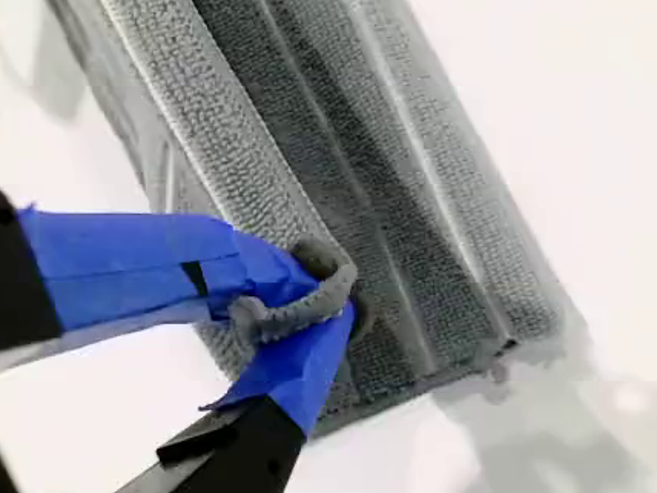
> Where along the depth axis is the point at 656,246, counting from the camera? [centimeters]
18 cm.
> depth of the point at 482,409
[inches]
9 in.
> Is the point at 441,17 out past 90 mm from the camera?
Yes.
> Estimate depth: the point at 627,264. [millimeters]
187 mm.
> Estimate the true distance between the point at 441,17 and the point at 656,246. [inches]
4 in.
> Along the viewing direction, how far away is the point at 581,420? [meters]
0.21 m.
